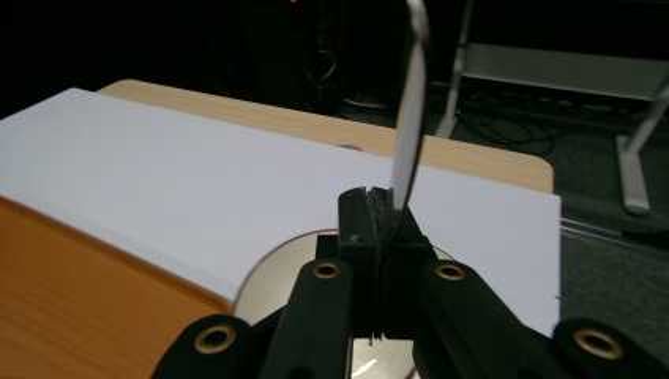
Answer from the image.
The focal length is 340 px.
The distance between the lens and point (554, 213) is 0.33m.
The difference in camera distance, point (505, 62) minus point (344, 281), is 1.34m.
Between the plate at (276, 280) and point (521, 247), the one more in the foreground is the plate at (276, 280).
Seen from the camera, point (227, 70) lies at a depth of 1.44m.
Depth comparison of point (608, 299) and point (346, 285): the farther is point (608, 299).
The actual distance between the plate at (276, 280) and point (344, 281) is close to 0.17m.
From point (227, 70) to point (608, 299) it is 1.54m.
